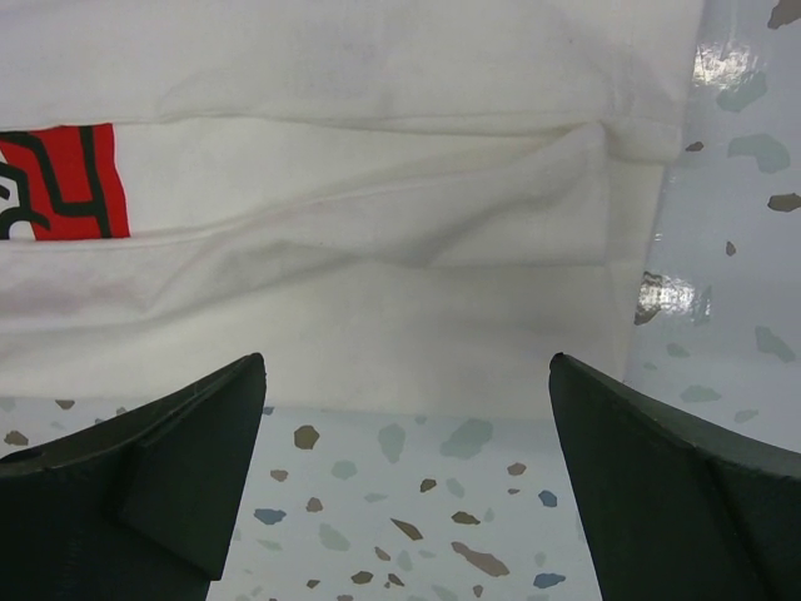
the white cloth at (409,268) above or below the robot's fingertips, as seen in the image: above
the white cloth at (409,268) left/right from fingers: 0.1 cm to the right
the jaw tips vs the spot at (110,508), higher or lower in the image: higher
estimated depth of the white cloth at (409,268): 20.0 cm
